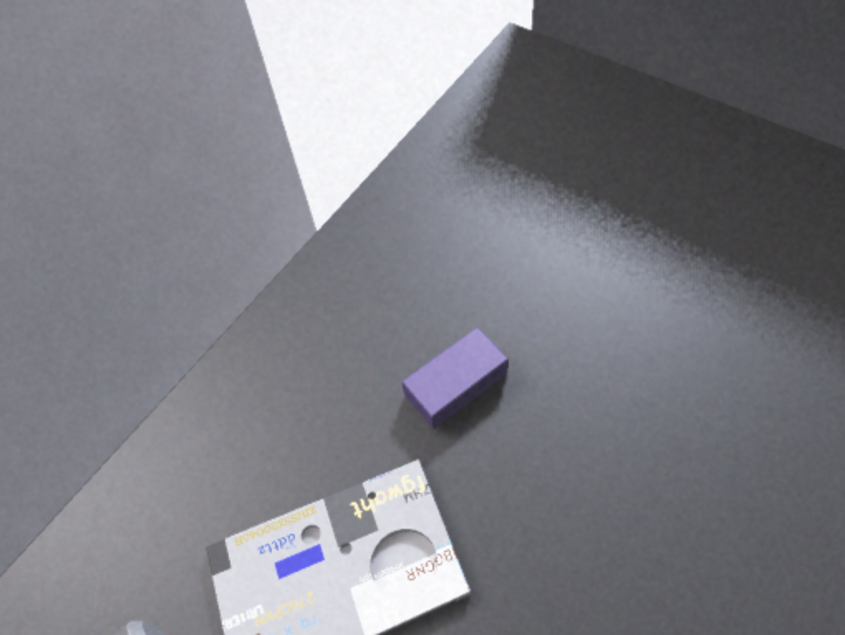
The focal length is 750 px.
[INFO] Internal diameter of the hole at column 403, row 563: 4 cm
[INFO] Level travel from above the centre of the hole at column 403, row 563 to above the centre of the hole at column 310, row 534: 5 cm
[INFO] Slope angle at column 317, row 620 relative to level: 0 degrees
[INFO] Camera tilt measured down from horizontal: 59 degrees
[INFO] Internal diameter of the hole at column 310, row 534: 1 cm
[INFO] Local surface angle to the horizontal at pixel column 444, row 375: 0 degrees
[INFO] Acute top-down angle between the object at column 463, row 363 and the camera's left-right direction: 37 degrees
